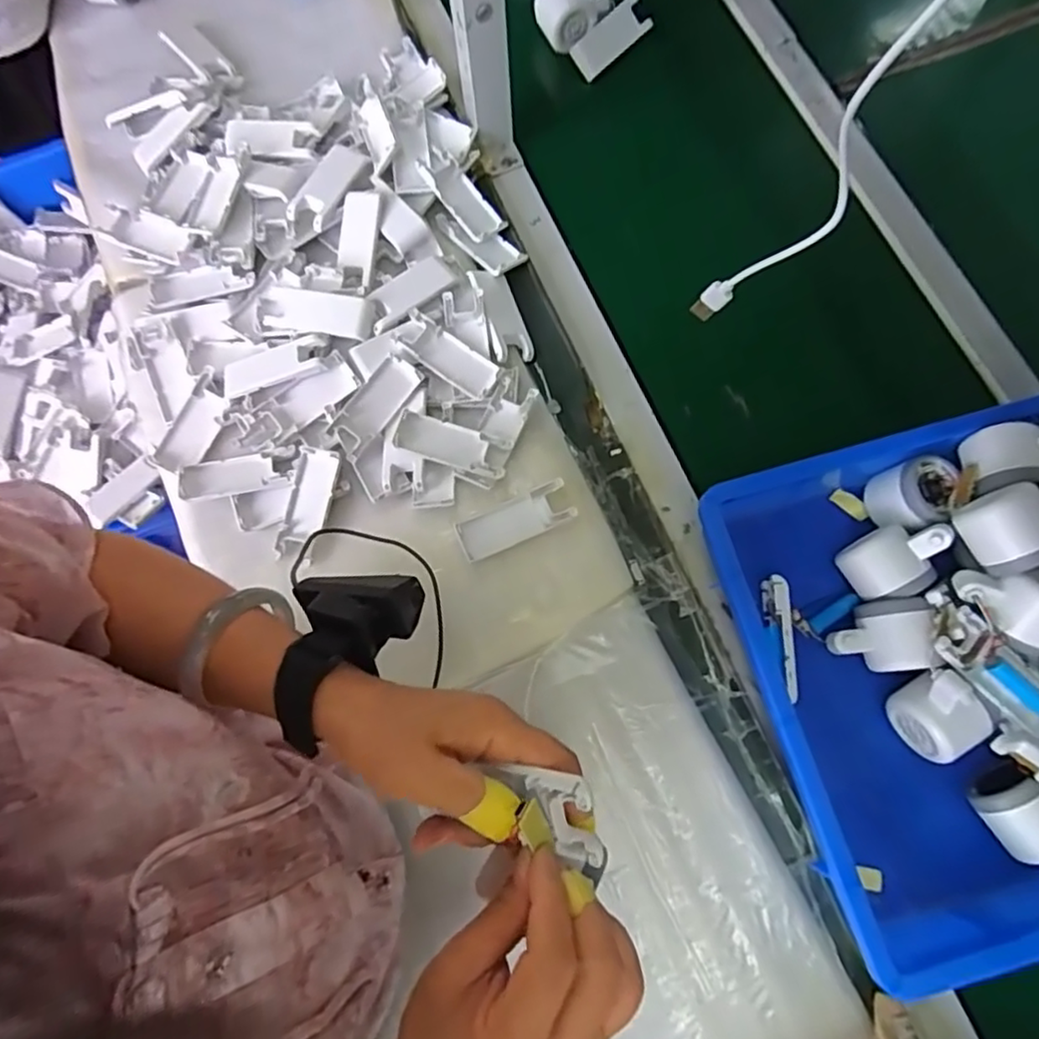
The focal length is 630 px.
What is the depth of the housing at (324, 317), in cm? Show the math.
Edge pixels: (259, 307), (374, 319)
True size ~ 10.8 cm
Size in pixels = sqrt((374 - 259)**2 + (319 - 307)**2) = 116 px
Depth = focal length * true size / size in pixels = 630 * 10.8 / 116 = 58.7 cm
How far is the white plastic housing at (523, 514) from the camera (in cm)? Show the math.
Edge pixels: (466, 556), (574, 507)
True size ~ 10.5 cm
Size in pixels = sqrt((574 - 466)**2 + (556 - 507)**2) = 119 px
Depth = focal length * true size / size in pixels = 630 * 10.5 / 119 = 55.6 cm
